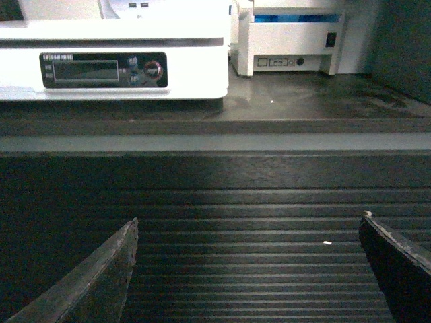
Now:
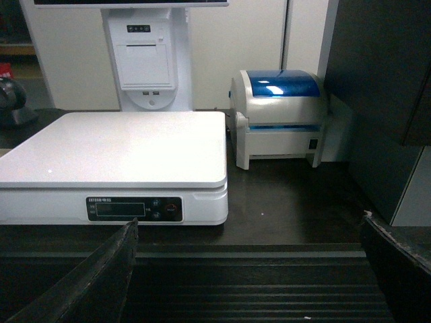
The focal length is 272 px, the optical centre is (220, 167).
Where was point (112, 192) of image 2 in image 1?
[75, 46]
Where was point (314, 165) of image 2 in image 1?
[331, 73]
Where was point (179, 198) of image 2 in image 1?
[163, 54]
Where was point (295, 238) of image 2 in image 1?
[316, 116]
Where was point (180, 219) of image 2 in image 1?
[164, 85]
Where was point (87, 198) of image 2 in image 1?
[41, 55]
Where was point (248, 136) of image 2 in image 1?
[252, 27]
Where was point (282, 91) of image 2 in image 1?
out of view
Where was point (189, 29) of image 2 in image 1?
out of view
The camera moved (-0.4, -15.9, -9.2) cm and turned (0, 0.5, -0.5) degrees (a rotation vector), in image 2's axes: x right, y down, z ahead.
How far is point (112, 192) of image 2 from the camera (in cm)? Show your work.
Same point in image 1: (75, 46)
Lens distortion: small
Corrected for the turn = (75, 46) rotated by (0, -0.5, 0.5) degrees = (73, 44)
Shift in y = 44 − 192 = -148 px
Pixels from centre = 44 − 167 = -123 px
Depth = (focal length × move down − pixels from centre × move ahead) ÷ shift = (272 × (-15.9) − (-123) × (-9.2)) ÷ (-148) = (-4324.8 − 1131.6) ÷ (-148) = -5456.4 ÷ (-148) = 36.9 cm
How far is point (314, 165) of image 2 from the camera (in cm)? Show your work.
Same point in image 1: (331, 73)
Lens distortion: small
Corrected for the turn = (331, 73) rotated by (0, -0.5, 0.5) degrees = (329, 74)
Shift in y = 74 − 165 = -91 px
Pixels from centre = 74 − 167 = -93 px
Depth = (focal length × move down − pixels from centre × move ahead) ÷ shift = (272 × (-15.9) − (-93) × (-9.2)) ÷ (-91) = (-4324.8 − 855.6) ÷ (-91) = -5180.4 ÷ (-91) = 56.9 cm
